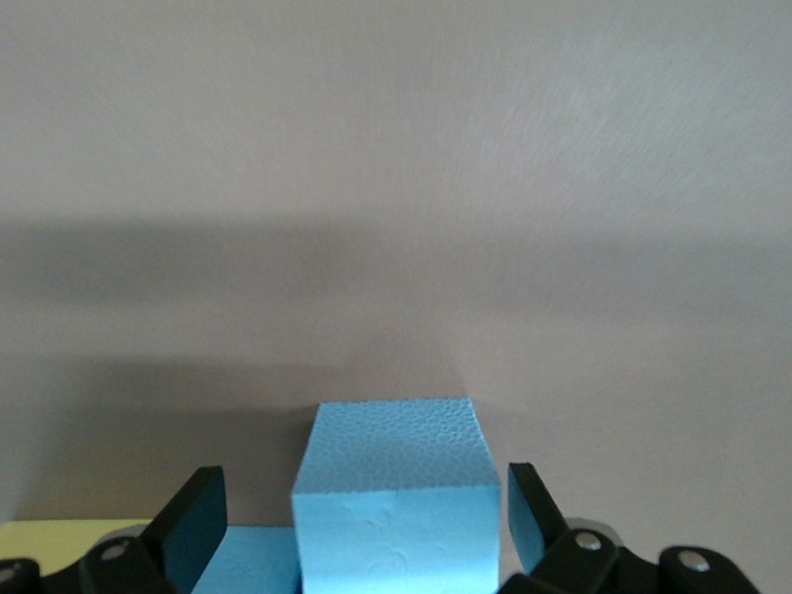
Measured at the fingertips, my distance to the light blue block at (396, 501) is 0.037 m.
